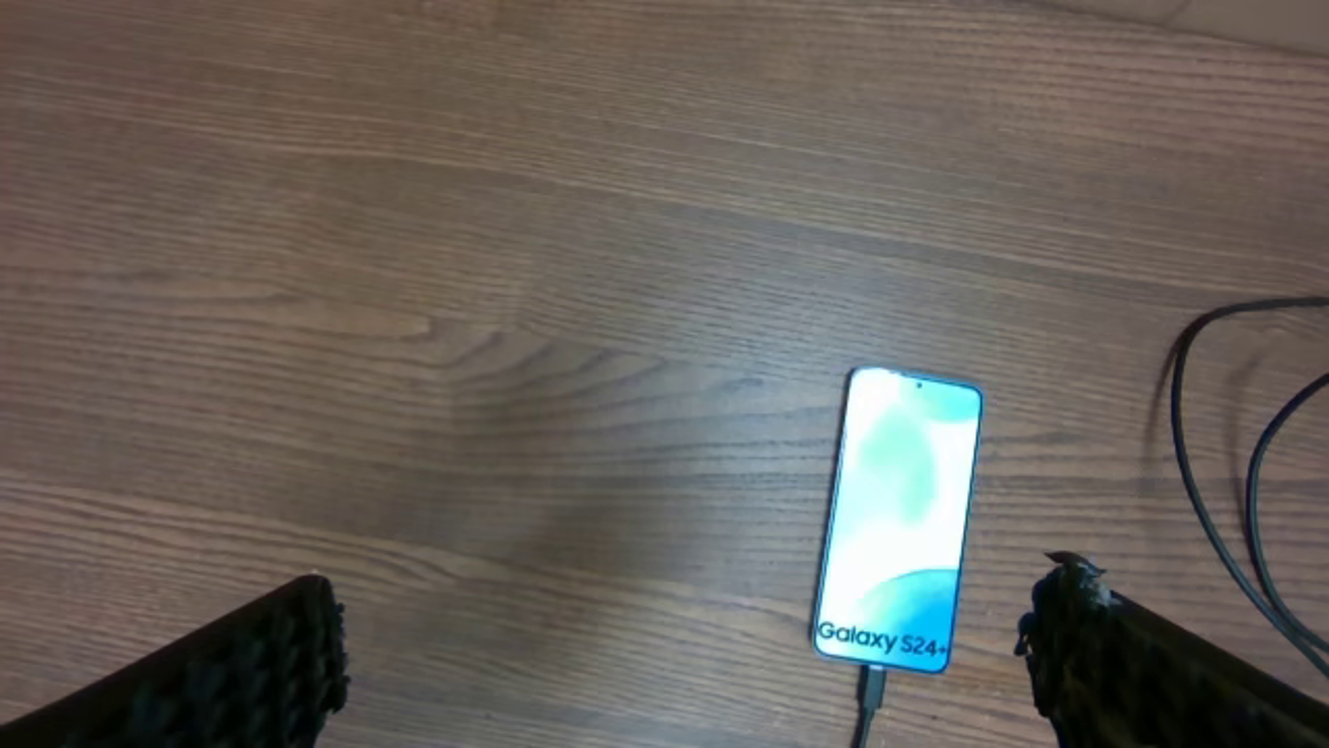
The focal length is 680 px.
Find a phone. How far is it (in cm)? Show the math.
Position in the image: (887, 593)
Edge pixels: (878, 663), (919, 377)
Apparent span = √((919 - 878)² + (663 - 377)²) = 289 px
True span ≈ 15.6 cm
Depth = focal length × true span / apparent span = 680 × 15.6 / 289 = 36.7 cm
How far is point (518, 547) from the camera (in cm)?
36.5
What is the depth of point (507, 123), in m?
0.386
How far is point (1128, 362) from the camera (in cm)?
38.7
